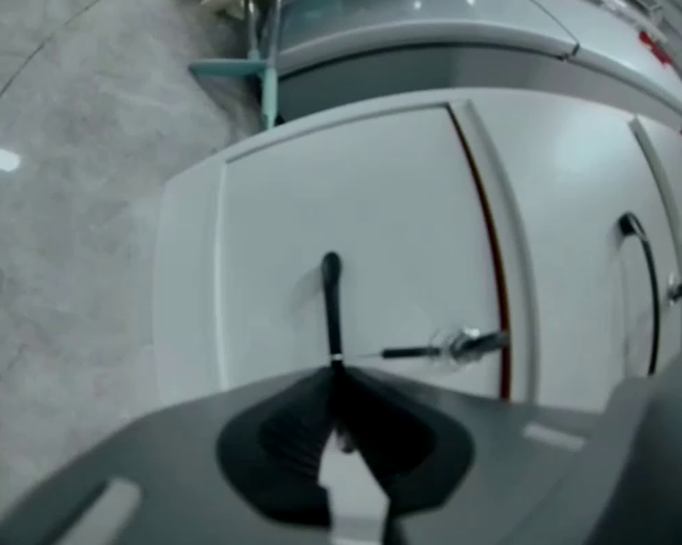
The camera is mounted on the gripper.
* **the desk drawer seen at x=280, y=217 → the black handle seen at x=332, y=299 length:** 2.4in
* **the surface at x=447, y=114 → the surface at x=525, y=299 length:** 4.7in
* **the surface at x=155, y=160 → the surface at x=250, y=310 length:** 7.5in
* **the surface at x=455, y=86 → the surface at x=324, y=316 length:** 20.1in
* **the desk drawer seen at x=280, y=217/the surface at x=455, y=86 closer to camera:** the desk drawer seen at x=280, y=217
